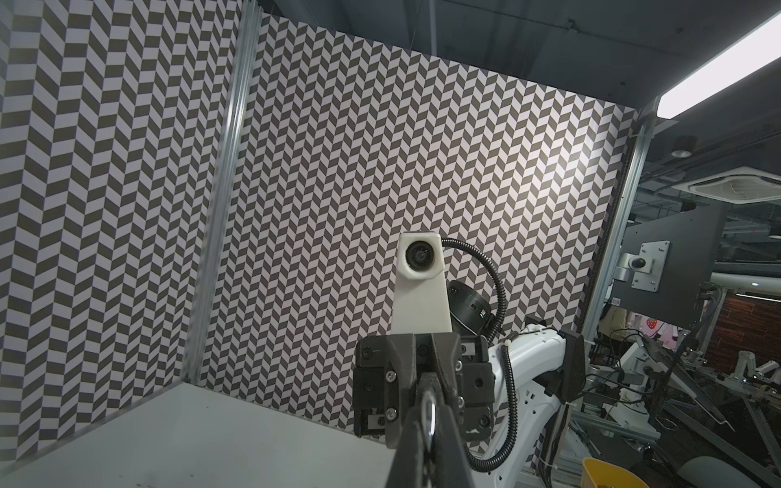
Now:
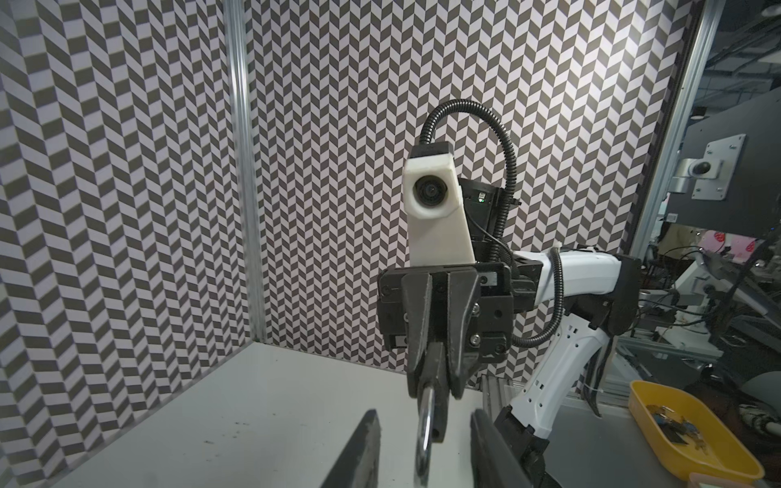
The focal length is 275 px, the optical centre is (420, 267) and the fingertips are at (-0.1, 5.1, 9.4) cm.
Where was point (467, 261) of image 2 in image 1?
[445, 330]
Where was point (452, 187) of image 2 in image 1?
[438, 253]
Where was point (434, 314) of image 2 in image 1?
[418, 375]
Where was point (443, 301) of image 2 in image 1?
[426, 363]
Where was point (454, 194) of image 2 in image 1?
[439, 259]
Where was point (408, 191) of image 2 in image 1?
[401, 252]
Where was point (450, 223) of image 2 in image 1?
[433, 286]
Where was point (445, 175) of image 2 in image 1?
[434, 241]
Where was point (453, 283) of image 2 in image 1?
[437, 344]
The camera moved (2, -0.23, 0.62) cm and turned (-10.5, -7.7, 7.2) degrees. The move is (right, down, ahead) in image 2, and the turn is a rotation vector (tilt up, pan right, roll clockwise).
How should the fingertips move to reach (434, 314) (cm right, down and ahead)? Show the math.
In image 1: (418, 375)
Lens distortion: small, but non-square pixels can throw off triangulation
Depth ≈ 18.9 cm
Right of the camera ≈ 0.9 cm
Down from the camera ≈ 3.0 cm
From the fingertips = (right, down, depth) - fingertips = (0.9, 3.0, 18.9) - (-0.1, 5.1, 9.4) = (1.0, -2.1, 9.5) cm
If I closed now, would that point be between the fingertips? no
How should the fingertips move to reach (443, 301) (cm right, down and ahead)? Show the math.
In image 1: (426, 363)
Lens distortion: small
Without the rotation = (426, 363) rotated by (10.5, 7.7, -7.2) degrees = (471, 307)
Shift in x = 471 - 443 = 28 px
Pixels from centre = 471 - 420 = 51 px
Depth = (focal length × move right - pixels from centre × move ahead) / shift = (275 × 2 - 51 × 0.62) / 28 = (550 - 31.62) / 28 = 518.38 / 28 = 18.5 cm
Right of the camera ≈ 1.5 cm
Down from the camera ≈ 2.1 cm
From the fingertips = (right, down, depth) - fingertips = (1.5, 2.1, 18.5) - (-0.1, 5.1, 9.4) = (1.6, -3.0, 9.1) cm
If I closed now, would that point be between the fingertips? no
